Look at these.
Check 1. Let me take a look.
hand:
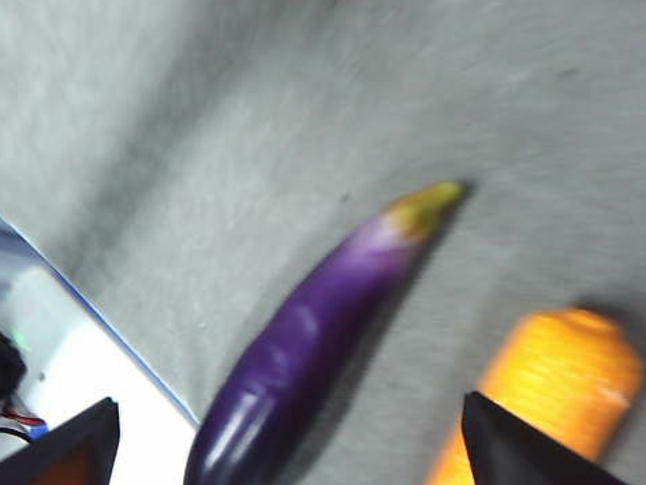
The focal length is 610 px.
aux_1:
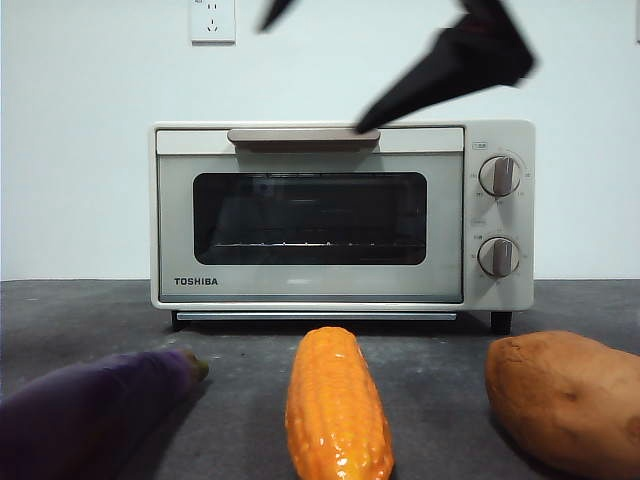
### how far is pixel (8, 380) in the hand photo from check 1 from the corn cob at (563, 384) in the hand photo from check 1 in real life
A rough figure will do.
37 cm.

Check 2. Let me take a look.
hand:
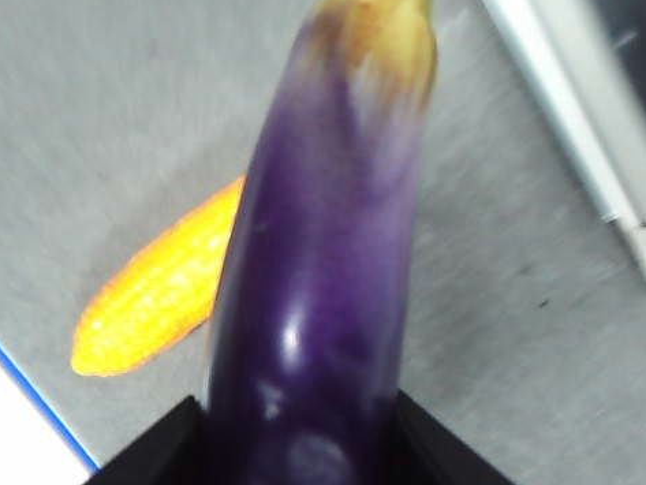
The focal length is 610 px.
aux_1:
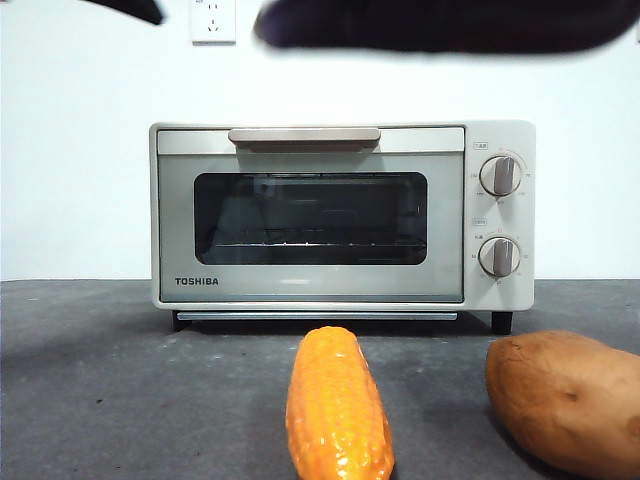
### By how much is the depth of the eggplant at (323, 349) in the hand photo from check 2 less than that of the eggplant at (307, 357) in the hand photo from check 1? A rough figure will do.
19 cm.

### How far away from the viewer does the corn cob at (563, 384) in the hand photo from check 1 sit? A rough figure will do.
23 cm.

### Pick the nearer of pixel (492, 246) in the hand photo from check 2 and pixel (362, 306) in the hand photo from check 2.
Pixel (362, 306) in the hand photo from check 2.

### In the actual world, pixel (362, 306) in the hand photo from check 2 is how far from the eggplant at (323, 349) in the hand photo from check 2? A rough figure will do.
1 cm.

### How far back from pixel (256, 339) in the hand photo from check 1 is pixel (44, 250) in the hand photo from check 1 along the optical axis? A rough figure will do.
15 cm.

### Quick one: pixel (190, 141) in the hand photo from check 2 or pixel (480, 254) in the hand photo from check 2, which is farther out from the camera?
Pixel (480, 254) in the hand photo from check 2.

